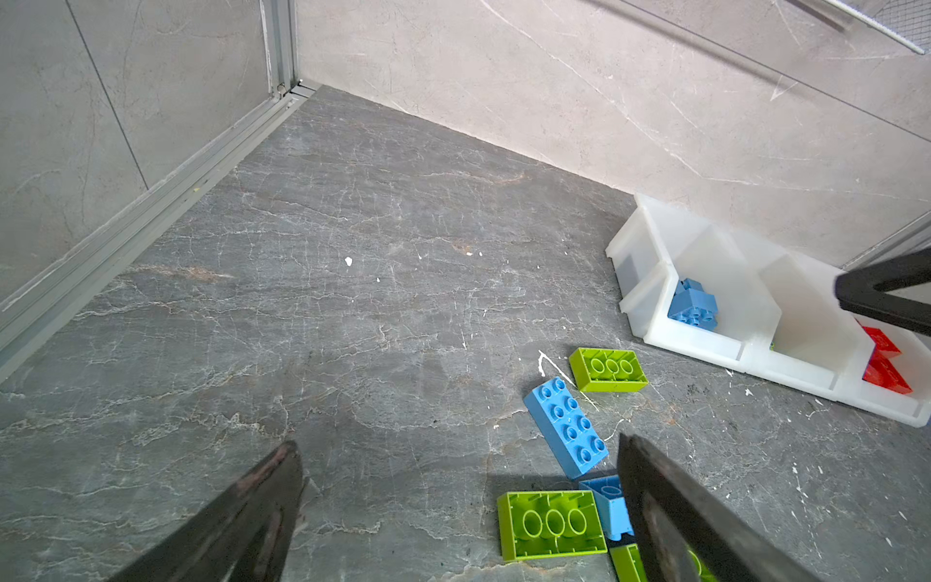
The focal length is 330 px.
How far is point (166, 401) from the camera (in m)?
0.204
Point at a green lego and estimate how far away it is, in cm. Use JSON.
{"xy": [548, 522], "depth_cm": 21.4}
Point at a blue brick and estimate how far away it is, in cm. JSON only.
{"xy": [573, 441], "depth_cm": 24.3}
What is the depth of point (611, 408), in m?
0.297
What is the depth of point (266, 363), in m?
0.236
